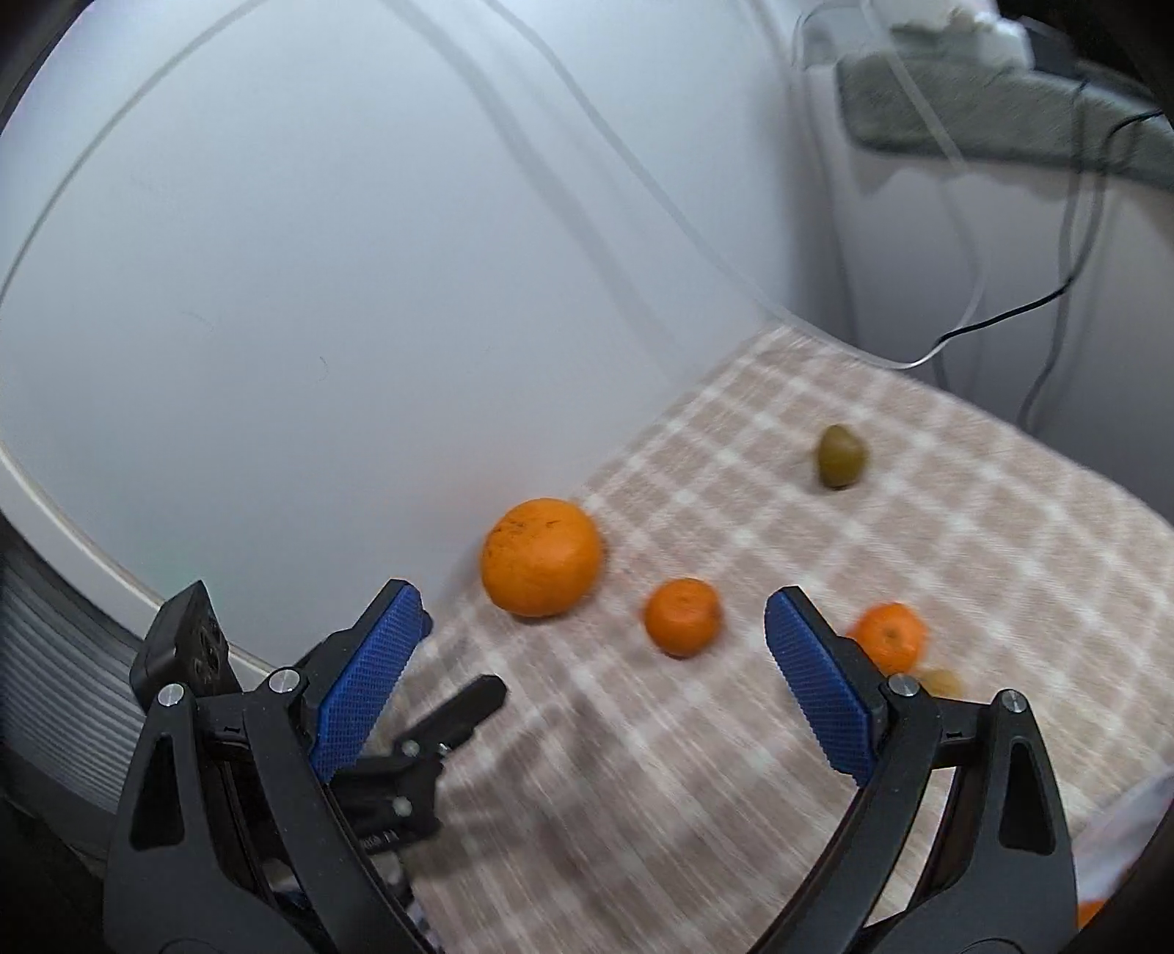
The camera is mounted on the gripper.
Ignore everything else; how wide is the small oval orange fruit at column 544, row 551 (millimeters)? No need to be exact.
Answer: 68 mm
Who's farther from the camera here, the small oval orange fruit at column 544, row 551 or the cloth at column 642, row 800?
Answer: the small oval orange fruit
